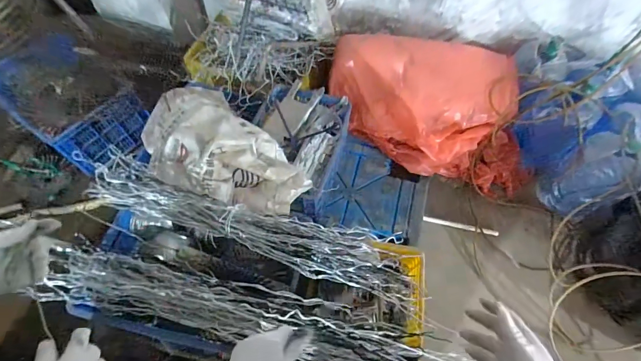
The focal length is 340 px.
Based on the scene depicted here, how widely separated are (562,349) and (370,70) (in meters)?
1.400

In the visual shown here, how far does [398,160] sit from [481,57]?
575 millimetres

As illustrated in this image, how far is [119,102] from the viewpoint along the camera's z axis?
1.556 m

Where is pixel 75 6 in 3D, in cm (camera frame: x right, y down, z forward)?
(-130.2, -92.4, 183.3)

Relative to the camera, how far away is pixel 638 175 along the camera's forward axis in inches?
48.13

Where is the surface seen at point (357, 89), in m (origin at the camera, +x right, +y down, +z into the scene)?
(0.164, -0.399, 1.469)

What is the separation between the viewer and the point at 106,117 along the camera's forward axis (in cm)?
153.8

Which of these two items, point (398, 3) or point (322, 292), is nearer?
point (322, 292)

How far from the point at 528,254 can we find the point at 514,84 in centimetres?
77.7

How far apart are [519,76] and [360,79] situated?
69.8 cm

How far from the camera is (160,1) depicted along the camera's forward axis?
61.99 inches

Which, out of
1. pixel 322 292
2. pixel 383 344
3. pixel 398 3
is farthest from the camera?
pixel 398 3

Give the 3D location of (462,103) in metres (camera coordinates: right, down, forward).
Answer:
(0.624, -0.338, 1.442)

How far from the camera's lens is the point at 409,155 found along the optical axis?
4.877 feet

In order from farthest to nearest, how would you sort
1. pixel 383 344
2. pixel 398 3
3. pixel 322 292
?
pixel 398 3 > pixel 322 292 > pixel 383 344

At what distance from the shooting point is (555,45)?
4.483 feet

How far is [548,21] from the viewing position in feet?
4.451

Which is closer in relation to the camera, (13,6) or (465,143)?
(465,143)

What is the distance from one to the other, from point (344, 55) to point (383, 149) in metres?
0.444

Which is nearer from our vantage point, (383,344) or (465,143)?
(383,344)

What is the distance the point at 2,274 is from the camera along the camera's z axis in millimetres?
495

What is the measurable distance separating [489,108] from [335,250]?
1010 millimetres

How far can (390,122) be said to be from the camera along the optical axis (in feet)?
4.872
